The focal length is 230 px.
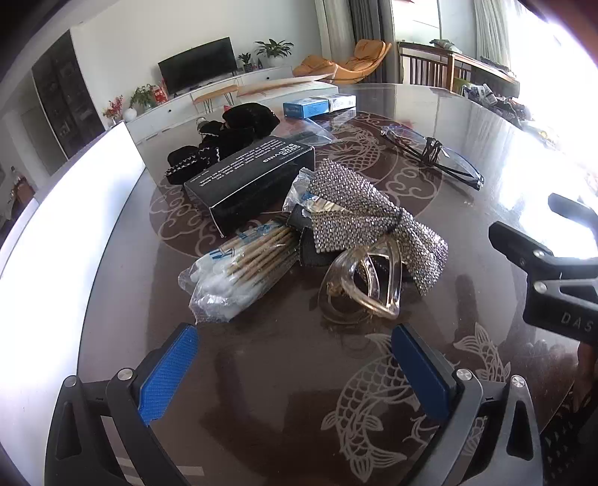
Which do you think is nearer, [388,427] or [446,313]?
[388,427]

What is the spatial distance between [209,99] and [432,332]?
2.877 meters

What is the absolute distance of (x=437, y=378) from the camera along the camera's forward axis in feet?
0.207

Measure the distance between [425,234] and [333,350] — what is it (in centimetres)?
7.5

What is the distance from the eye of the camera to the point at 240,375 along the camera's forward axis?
0.371ft

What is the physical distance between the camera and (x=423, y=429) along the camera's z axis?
7.8 centimetres

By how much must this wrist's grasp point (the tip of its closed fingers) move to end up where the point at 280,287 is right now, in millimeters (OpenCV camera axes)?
(-7, -17, 13)

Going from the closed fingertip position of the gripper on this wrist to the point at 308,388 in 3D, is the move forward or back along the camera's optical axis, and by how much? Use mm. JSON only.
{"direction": "back", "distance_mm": 26}

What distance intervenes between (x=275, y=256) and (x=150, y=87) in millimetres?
3110

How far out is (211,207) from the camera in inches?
5.80

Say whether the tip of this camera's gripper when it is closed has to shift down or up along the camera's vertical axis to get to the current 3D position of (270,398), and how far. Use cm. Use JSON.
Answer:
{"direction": "down", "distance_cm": 3.7}

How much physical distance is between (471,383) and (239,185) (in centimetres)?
17.5

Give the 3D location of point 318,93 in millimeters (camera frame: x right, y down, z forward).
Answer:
(54, -346, 388)

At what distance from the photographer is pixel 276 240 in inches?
5.24

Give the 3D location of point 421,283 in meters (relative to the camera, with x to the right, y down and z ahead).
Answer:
(0.062, 0.011, 0.098)

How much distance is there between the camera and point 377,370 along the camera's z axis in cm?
10.4

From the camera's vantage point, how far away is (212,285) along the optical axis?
0.110 m

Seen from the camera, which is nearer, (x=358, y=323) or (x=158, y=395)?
(x=158, y=395)

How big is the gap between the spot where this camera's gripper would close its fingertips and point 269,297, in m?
0.020

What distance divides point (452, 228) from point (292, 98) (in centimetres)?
40.3

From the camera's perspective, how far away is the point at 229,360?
0.389 feet

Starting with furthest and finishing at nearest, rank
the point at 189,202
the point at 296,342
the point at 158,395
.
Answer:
the point at 189,202 > the point at 296,342 > the point at 158,395

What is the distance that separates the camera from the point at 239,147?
0.218m

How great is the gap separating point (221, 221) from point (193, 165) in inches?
4.28

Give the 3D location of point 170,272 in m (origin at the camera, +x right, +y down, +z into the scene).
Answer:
(-0.097, 0.010, 0.165)

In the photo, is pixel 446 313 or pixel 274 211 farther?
pixel 274 211

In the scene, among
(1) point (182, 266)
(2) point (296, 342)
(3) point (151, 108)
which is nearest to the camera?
(2) point (296, 342)
